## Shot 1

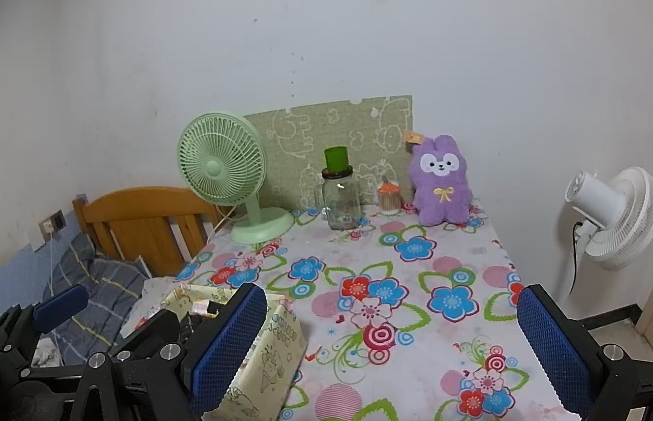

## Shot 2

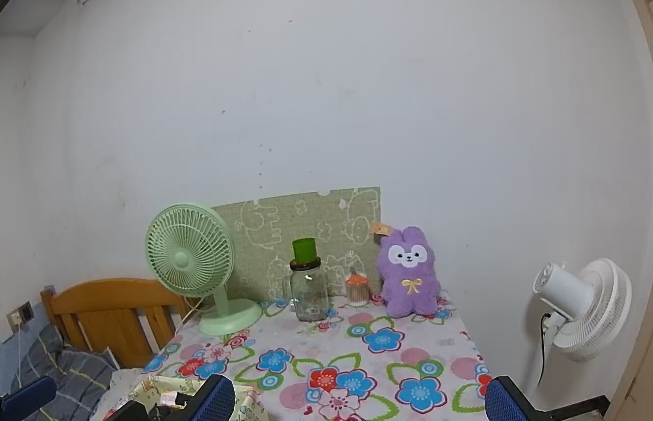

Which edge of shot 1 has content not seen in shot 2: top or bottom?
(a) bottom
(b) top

a

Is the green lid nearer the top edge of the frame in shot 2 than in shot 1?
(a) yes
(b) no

b

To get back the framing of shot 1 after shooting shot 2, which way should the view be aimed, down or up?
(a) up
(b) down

b

